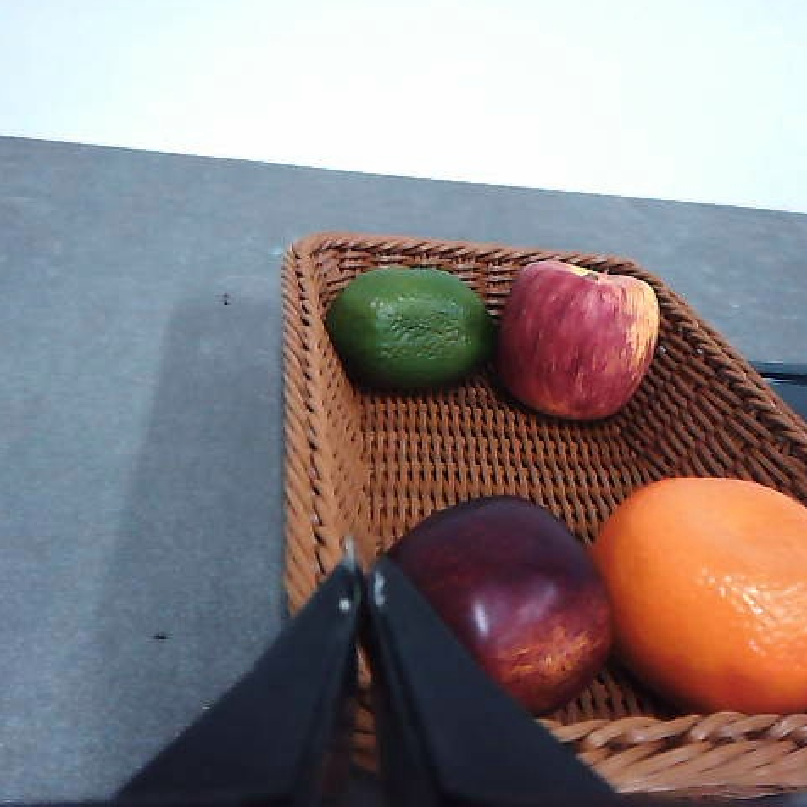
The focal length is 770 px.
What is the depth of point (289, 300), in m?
0.33
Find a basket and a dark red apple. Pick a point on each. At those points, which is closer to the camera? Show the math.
Basket: pixel (316, 436), depth ~ 24.7 cm
Dark red apple: pixel (517, 597), depth ~ 19.6 cm
Comparison: 19.6 < 24.7
Closer: dark red apple
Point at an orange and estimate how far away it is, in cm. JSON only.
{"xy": [733, 594], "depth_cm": 21.0}
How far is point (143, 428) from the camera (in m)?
0.35
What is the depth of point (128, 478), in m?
0.32
